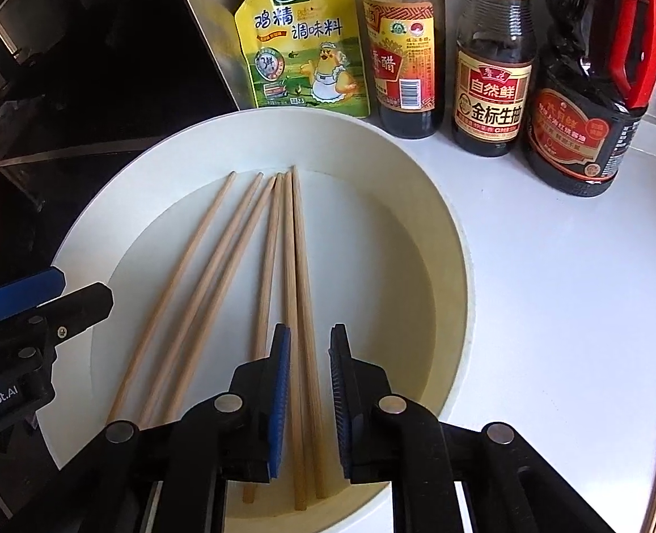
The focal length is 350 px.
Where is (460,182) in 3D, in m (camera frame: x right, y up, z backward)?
(0.113, 0.070, -0.276)

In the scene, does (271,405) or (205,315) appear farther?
(205,315)

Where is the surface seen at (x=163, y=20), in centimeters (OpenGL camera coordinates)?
(-14.5, 22.1, -22.9)

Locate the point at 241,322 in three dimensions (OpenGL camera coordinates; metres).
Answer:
(-0.056, -0.037, -0.222)

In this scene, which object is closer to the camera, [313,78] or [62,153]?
[313,78]

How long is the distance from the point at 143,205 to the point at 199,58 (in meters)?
0.148

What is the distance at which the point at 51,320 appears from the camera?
0.358ft

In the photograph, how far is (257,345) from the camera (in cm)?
20.9

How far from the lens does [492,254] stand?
239 mm

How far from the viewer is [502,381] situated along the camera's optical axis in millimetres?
195

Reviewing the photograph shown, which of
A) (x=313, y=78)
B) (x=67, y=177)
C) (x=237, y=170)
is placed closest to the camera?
(x=237, y=170)

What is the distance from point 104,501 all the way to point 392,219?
0.739 feet

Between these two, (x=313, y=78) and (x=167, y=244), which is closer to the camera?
(x=167, y=244)

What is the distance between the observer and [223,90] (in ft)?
0.980

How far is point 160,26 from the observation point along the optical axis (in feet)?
0.774

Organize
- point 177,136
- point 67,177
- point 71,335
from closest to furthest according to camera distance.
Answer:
point 71,335 < point 177,136 < point 67,177

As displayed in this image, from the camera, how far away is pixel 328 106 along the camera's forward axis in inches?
12.84

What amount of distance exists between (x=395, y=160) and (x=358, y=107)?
0.154m

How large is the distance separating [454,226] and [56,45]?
474 mm

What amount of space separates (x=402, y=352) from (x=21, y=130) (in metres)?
0.754

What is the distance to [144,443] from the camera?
66mm

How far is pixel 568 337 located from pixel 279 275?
0.684ft

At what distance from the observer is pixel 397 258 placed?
0.224 meters
